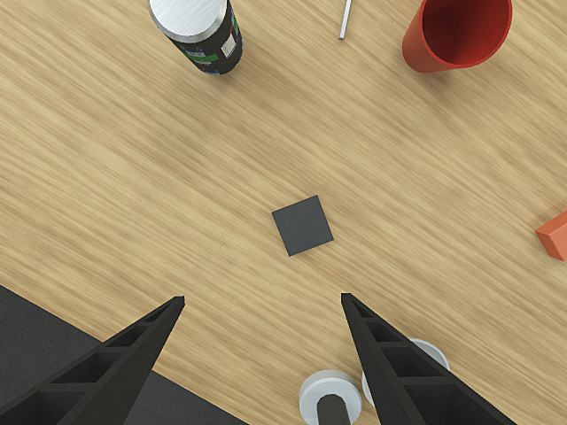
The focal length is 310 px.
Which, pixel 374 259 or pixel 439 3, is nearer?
pixel 439 3

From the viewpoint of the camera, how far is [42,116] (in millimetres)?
385

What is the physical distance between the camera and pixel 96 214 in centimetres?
40.9

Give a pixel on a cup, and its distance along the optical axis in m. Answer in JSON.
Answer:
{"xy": [455, 34], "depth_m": 0.363}

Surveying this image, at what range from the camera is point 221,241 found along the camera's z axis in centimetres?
41.7

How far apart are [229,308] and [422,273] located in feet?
0.886

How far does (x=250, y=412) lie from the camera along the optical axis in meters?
0.468

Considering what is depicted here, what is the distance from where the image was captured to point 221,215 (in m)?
0.411

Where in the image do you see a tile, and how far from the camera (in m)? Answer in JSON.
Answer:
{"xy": [302, 226], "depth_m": 0.408}

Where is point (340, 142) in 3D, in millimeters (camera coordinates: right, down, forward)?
(72, -89, 394)

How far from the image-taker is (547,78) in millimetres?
382

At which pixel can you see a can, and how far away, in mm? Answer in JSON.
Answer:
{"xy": [201, 32], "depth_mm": 257}

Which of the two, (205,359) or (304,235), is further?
(205,359)

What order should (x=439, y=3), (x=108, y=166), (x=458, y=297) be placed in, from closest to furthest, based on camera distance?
(x=439, y=3) < (x=108, y=166) < (x=458, y=297)

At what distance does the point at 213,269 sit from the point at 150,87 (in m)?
0.244

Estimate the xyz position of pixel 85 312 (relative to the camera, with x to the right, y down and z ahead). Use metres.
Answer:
(-0.276, 0.139, 0.435)

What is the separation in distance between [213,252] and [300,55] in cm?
27.2

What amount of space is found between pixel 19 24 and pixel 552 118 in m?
0.654

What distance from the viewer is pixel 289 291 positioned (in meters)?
0.432

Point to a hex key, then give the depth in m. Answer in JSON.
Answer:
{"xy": [345, 19], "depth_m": 0.360}

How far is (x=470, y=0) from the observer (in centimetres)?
32.3
